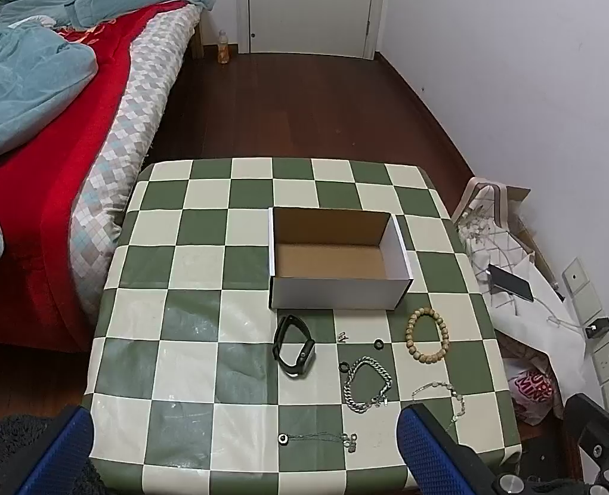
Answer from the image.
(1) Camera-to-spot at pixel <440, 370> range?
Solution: 0.446 m
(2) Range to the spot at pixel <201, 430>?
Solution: 0.359 m
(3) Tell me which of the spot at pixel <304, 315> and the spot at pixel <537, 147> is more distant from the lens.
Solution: the spot at pixel <537, 147>
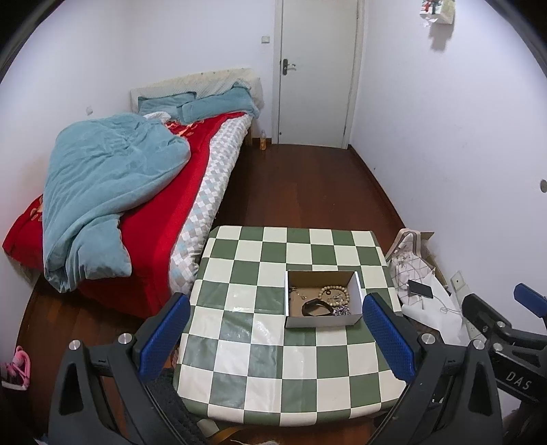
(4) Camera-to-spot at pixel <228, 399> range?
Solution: 0.328 m
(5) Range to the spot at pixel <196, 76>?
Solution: 1.672 m
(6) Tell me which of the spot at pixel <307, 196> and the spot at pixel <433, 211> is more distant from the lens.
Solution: the spot at pixel <307, 196>
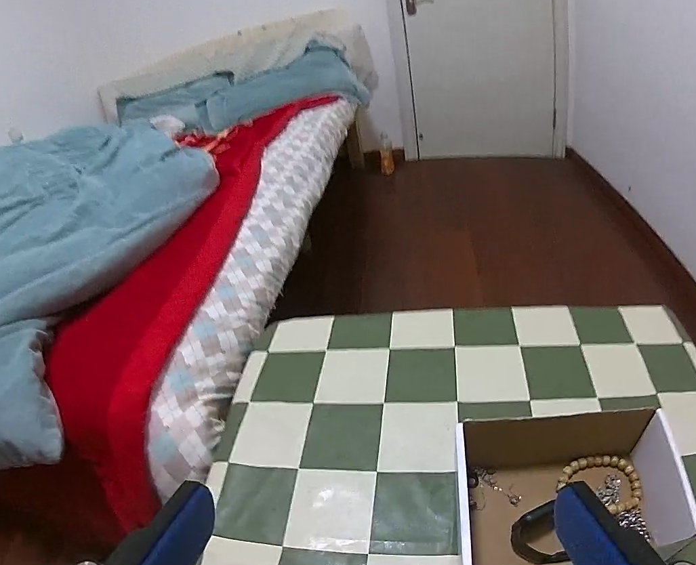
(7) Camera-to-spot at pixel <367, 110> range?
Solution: 2.151 m
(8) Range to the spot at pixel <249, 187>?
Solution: 0.896 m
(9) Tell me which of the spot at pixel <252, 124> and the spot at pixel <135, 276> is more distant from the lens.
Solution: the spot at pixel <252, 124>
